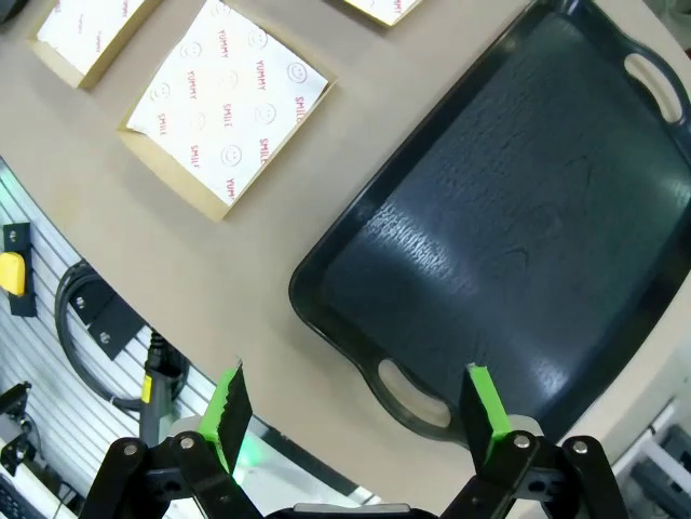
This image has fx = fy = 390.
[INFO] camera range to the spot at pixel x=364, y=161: 30 cm
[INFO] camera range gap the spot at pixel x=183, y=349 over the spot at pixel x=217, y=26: 7 cm
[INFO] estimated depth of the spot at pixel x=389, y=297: 31 cm
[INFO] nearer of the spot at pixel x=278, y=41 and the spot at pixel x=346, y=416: The spot at pixel x=278, y=41
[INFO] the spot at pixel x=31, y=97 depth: 30 cm
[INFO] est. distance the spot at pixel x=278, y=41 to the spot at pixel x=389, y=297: 22 cm
